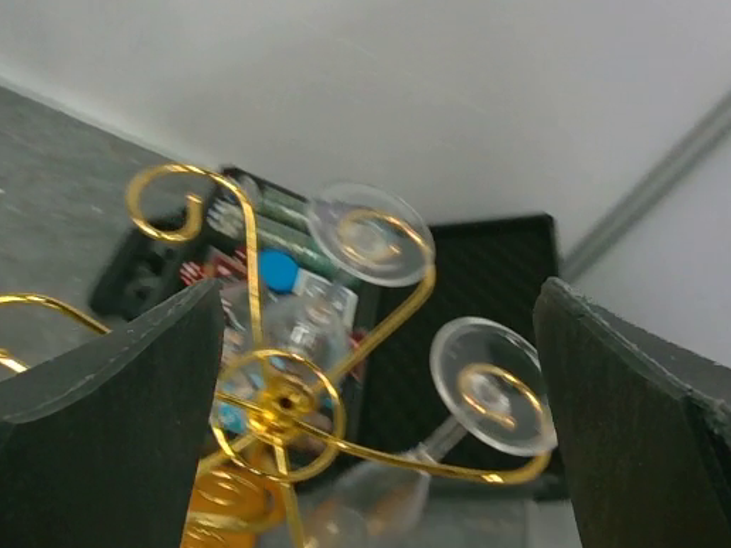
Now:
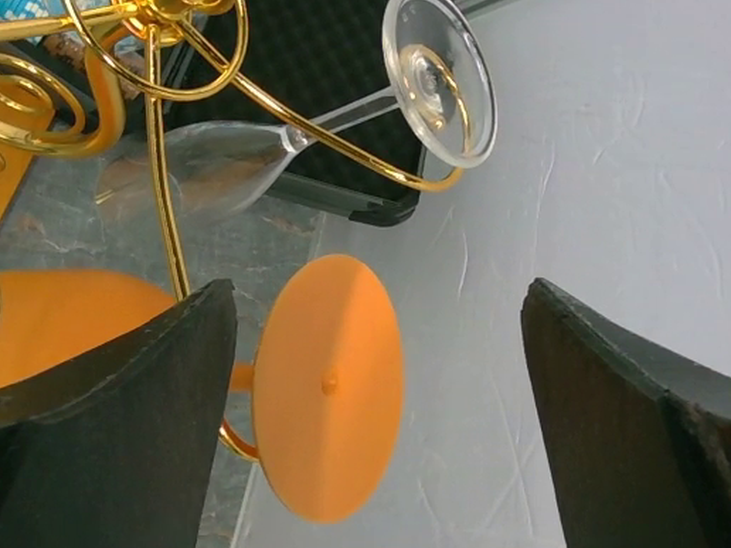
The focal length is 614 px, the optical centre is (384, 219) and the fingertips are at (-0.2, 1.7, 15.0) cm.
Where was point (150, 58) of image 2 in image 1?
[279, 456]
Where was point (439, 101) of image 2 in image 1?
[506, 402]
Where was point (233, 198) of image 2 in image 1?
[397, 522]
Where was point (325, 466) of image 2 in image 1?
out of view
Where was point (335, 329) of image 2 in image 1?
out of view
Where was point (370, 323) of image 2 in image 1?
out of view
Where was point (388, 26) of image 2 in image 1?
[440, 365]
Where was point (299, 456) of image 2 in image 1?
out of view
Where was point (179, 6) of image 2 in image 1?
[288, 417]
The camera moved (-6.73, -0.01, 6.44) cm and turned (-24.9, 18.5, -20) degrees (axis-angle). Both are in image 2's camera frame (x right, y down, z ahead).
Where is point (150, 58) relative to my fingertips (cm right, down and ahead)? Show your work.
Same point in image 1: (279, 456)
Lens distortion: small
With the camera's turn undone = (279, 456) rotated by (24.9, -18.5, 20) degrees = (33, 103)
Parallax in x = 33 - 150 = -117 px
Pixels from centre = 33 - 384 = -351 px
Depth = (focal length * move right - pixels from centre * move ahead) / parallax = (614 * (-6.73) - (-351) * 6.44) / (-117) = (-4132.22 - (-2260.44)) / (-117) = -1871.78 / (-117) = 16.0 cm
Right of the camera = (x - centre x) * depth / focal length = (150 - 384) * 16.0 / 614 = -6.1 cm
Down from the camera = (y - centre y) * depth / focal length = (58 - 219) * 16.0 / 614 = -4.2 cm
From the fingertips = (right, down, depth) - fingertips = (-6.1, -4.2, 16.0) - (-0.2, 1.7, 15.0) = (-5.9, -5.9, 1.0) cm
If I closed now, would that point be between the fingertips? no
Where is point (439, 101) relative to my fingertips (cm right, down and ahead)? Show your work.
Same point in image 1: (506, 402)
Lens distortion: small
With the camera's turn undone = (506, 402) rotated by (24.9, -18.5, 20) degrees = (285, 127)
Parallax in x = 285 - 439 = -154 px
Pixels from centre = 285 - 384 = -99 px
Depth = (focal length * move right - pixels from centre * move ahead) / parallax = (614 * (-6.73) - (-99) * 6.44) / (-154) = (-4132.22 - (-637.56)) / (-154) = -3494.66 / (-154) = 22.7 cm
Right of the camera = (x - centre x) * depth / focal length = (439 - 384) * 22.7 / 614 = 2.0 cm
Down from the camera = (y - centre y) * depth / focal length = (101 - 219) * 22.7 / 614 = -4.4 cm
From the fingertips = (right, down, depth) - fingertips = (2.0, -4.4, 22.7) - (-0.2, 1.7, 15.0) = (2.2, -6.1, 7.7) cm
If I closed now, would that point be between the fingertips? no
